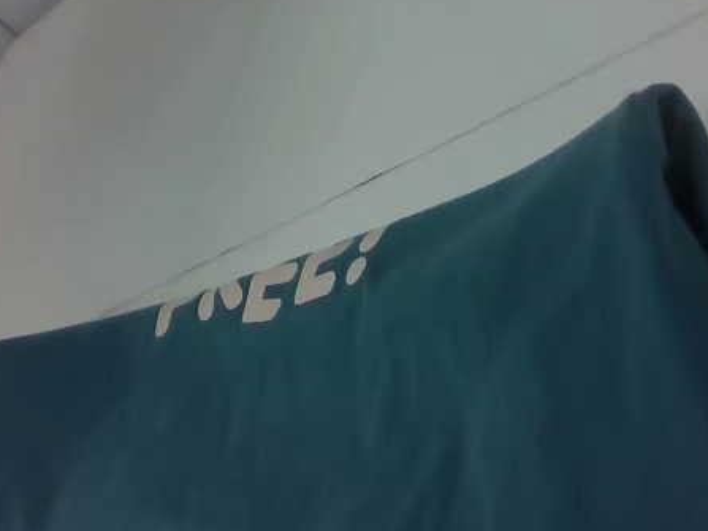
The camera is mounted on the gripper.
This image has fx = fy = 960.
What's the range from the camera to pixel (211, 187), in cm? It's roughly 62.5 cm from the lens.
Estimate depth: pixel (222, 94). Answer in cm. Close to 69.6 cm.
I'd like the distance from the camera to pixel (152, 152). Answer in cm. It's roughly 72.7 cm from the lens.
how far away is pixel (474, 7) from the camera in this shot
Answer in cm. Maybe 52.2 cm.
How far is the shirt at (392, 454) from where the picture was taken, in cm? About 37.7 cm from the camera.
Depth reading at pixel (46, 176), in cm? It's 86.9 cm away.
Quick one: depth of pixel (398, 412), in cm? 38.7 cm, roughly.
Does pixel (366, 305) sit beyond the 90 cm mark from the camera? No.
